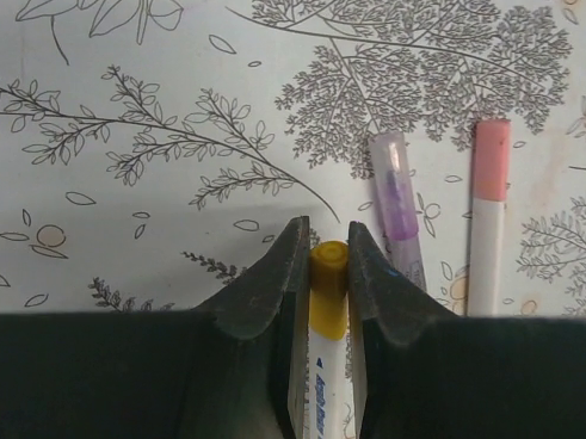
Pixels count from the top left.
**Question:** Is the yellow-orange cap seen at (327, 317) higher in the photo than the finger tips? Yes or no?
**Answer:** no

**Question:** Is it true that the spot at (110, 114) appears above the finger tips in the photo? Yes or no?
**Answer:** yes

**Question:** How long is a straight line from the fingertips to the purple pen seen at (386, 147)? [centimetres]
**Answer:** approx. 3.6cm

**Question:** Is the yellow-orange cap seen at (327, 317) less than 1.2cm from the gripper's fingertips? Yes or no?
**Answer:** no

